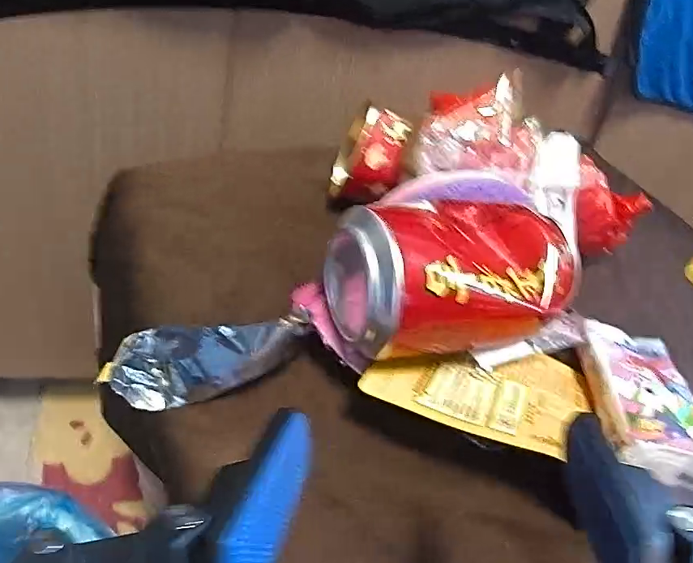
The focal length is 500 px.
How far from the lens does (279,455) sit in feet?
0.32

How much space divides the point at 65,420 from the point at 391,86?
0.69 meters

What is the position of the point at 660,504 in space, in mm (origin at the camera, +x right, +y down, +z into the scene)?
(54, 40, 68)

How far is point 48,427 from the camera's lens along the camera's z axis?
68.2 centimetres

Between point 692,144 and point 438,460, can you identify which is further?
point 692,144

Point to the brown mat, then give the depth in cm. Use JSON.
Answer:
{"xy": [432, 534], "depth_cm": 17.6}

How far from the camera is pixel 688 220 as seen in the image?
687 mm

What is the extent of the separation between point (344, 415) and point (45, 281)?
0.50 metres

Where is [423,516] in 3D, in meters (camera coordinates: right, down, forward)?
(0.028, 0.094, 0.182)

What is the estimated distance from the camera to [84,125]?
0.43m

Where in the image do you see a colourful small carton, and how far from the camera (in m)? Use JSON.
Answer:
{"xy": [657, 412], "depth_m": 0.179}

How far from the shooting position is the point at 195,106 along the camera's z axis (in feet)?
1.48

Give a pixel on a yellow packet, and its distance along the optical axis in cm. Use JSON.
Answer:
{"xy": [479, 396], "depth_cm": 20.1}

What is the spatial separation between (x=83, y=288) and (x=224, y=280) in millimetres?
399

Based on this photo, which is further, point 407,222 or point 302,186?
point 302,186

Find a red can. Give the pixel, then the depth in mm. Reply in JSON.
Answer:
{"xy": [455, 274], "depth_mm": 192}

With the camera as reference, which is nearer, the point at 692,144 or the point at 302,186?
the point at 302,186

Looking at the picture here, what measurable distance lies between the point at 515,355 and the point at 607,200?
0.507ft

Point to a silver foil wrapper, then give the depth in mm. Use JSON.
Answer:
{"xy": [197, 363], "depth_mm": 200}

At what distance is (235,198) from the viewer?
0.33 m

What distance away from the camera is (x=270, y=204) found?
33.0cm

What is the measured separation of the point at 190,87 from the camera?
1.436ft
